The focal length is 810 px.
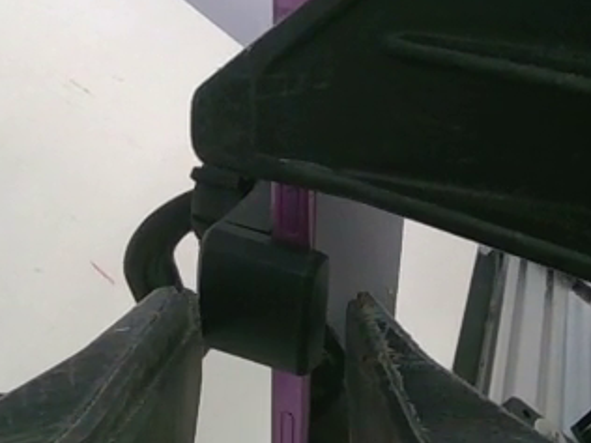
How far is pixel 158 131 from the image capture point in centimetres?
52.4

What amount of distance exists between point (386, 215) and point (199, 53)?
46.9 centimetres

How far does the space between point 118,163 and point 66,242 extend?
79 mm

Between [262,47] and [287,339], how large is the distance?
0.05 metres

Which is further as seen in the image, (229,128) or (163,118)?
(163,118)

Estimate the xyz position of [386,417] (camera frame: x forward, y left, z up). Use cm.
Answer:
(8.8, -1.0, -2.1)

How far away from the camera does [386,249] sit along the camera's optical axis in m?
0.18

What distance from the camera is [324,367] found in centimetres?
15.2

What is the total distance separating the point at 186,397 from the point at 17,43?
42.2 centimetres

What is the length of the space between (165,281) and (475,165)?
0.320ft

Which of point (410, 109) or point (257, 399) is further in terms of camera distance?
point (257, 399)

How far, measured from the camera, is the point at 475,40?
0.10m

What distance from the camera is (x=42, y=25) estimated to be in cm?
52.7

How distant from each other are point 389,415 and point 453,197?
1.48 inches

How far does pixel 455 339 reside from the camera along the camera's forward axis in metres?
0.57

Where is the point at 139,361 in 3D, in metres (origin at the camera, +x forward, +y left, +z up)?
(0.104, 0.020, -0.018)

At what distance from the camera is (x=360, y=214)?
159 mm

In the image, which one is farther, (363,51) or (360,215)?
(360,215)

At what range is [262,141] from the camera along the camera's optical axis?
124 mm

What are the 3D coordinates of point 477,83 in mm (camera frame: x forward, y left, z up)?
(106, -24, 18)

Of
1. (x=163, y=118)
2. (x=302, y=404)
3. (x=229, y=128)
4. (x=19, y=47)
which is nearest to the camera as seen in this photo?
(x=229, y=128)

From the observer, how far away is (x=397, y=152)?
11.5 cm

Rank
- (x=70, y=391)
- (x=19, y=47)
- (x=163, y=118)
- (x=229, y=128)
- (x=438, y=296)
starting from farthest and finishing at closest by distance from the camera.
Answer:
(x=438, y=296)
(x=163, y=118)
(x=19, y=47)
(x=229, y=128)
(x=70, y=391)
